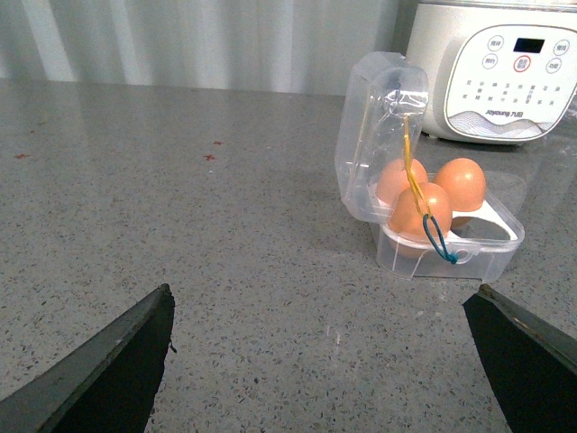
Query: camera to the spot at 539,352 distance pls
Roughly is fine.
Result: Around 76 mm
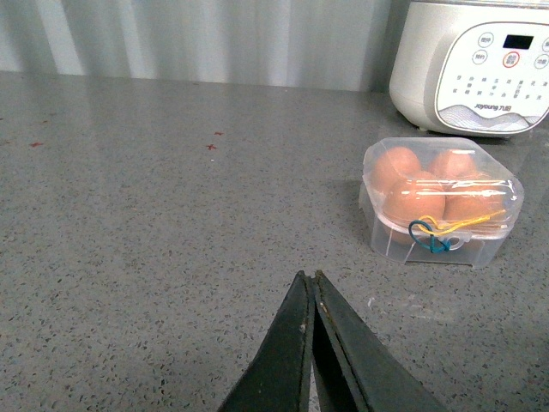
Query: camera to the spot at 274,305 distance pls
Roughly is fine.
Result: Around 215 mm
